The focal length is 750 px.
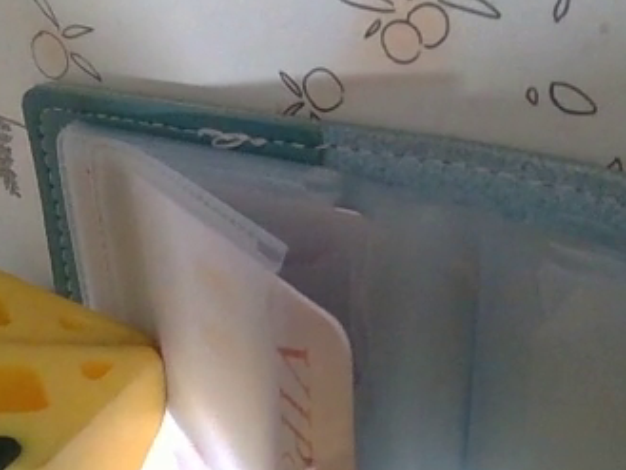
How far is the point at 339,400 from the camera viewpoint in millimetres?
84

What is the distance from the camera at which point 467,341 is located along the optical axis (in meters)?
0.09

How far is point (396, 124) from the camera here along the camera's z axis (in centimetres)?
9.1

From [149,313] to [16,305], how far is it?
2.0 centimetres

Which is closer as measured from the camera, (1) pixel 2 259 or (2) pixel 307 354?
(2) pixel 307 354

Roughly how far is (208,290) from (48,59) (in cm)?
5.0

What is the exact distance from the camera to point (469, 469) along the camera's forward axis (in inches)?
3.95

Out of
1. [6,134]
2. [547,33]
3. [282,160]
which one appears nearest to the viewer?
[547,33]

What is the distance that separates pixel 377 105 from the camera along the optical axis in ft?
0.30

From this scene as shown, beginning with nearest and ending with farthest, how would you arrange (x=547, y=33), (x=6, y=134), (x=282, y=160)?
(x=547, y=33) < (x=282, y=160) < (x=6, y=134)

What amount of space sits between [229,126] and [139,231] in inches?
0.89

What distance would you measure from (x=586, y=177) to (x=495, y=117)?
0.01 meters

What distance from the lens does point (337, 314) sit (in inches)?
3.84

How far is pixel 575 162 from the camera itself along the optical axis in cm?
8.1

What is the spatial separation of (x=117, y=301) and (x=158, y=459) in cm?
3.2

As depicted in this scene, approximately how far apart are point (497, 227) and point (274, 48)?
0.120 ft

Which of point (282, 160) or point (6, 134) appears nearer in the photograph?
point (282, 160)

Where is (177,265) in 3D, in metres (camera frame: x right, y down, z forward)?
(-0.019, 0.004, 0.107)

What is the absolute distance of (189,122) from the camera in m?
0.11

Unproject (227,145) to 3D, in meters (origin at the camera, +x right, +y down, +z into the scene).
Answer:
(-0.012, -0.012, 0.104)

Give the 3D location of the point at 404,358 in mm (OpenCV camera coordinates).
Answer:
(12, 16, 96)

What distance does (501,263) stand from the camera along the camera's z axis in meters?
0.09

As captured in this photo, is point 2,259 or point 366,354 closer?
point 366,354
